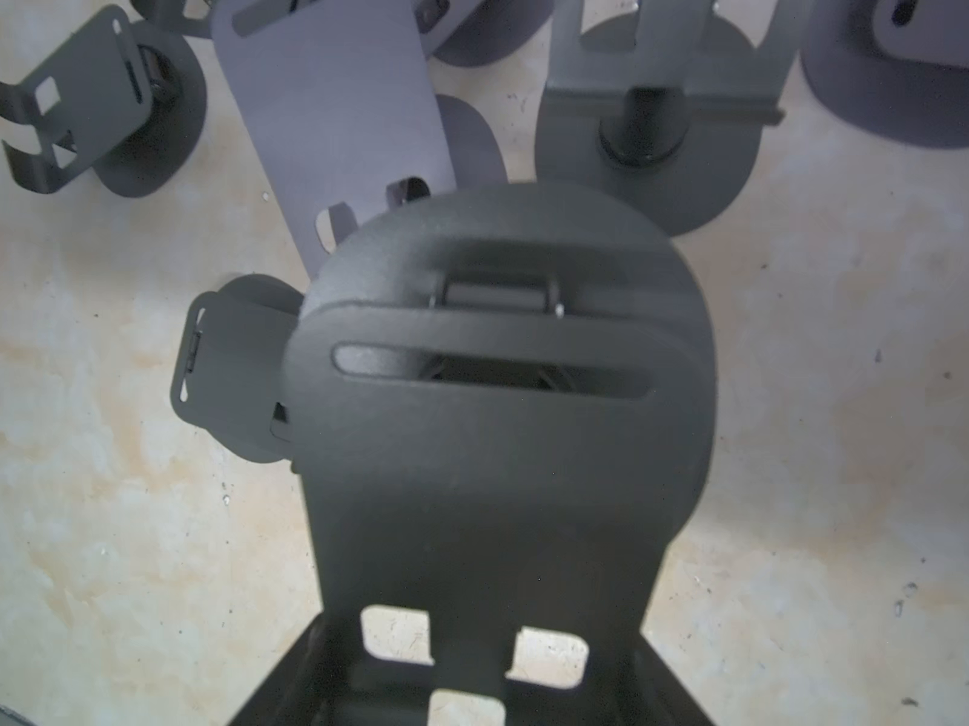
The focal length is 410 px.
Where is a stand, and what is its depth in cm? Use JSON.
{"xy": [125, 117], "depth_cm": 19.6}
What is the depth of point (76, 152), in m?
0.204
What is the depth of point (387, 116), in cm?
11.8
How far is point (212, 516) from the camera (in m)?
0.205
